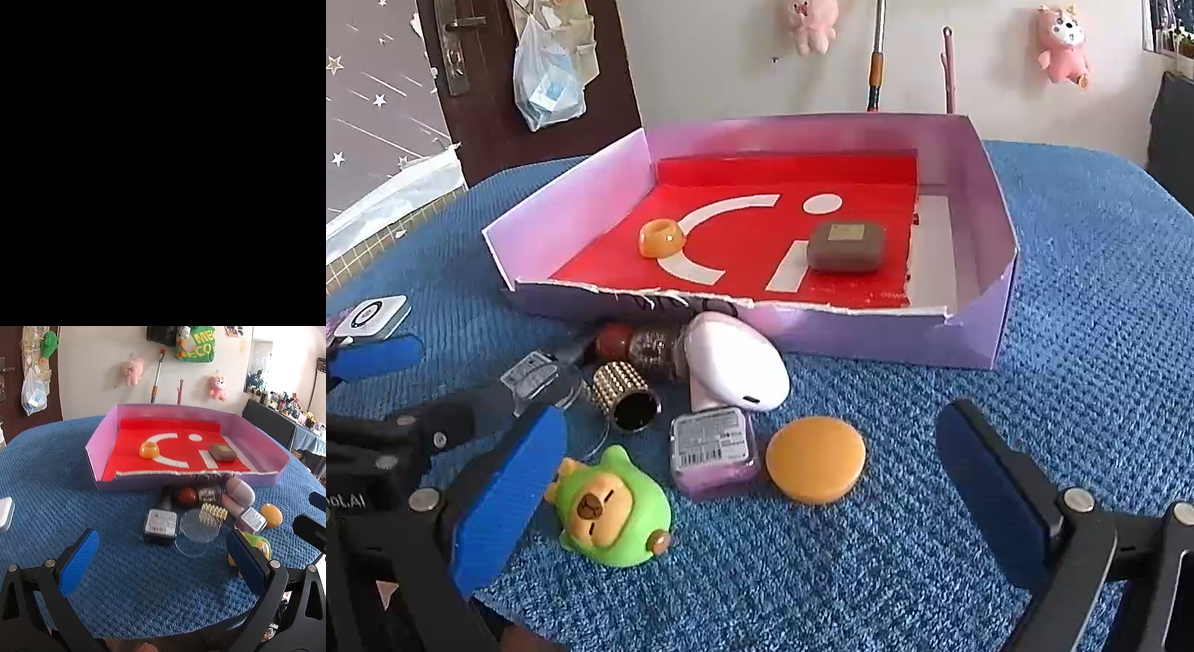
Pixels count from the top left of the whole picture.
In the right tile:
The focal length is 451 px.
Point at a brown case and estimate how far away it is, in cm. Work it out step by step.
Position in the image: (846, 245)
Edges: (807, 247), (885, 247)
Size in the image = 885 - 807 = 78 px
True size ≈ 4.9 cm
Depth = focal length · true size / size in the image = 451 · 4.9 / 78 = 28.3 cm
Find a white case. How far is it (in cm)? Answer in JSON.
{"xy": [742, 362], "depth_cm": 18.6}
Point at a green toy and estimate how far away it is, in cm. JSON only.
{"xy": [611, 507], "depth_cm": 13.5}
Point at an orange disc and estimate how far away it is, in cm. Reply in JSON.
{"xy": [815, 458], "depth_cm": 15.8}
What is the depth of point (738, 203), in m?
0.396
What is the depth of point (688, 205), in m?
0.409
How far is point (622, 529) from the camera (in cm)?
13.1
